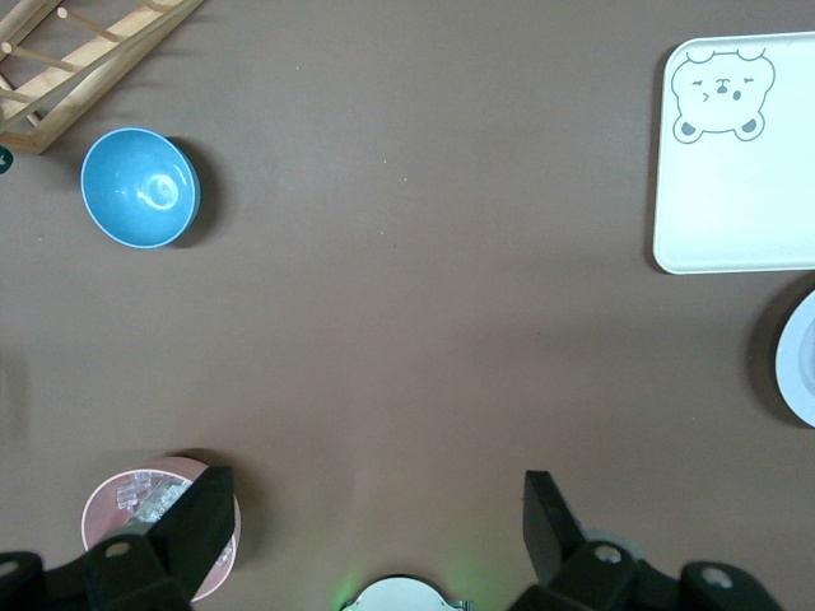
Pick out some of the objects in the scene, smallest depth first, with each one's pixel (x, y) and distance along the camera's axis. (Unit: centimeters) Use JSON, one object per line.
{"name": "white rectangular tray", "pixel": [736, 173], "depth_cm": 58.6}
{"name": "wooden dish rack", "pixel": [33, 115], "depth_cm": 59.1}
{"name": "blue bowl", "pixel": [138, 186], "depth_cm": 59.7}
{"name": "pink bowl", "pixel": [102, 513], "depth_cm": 65.5}

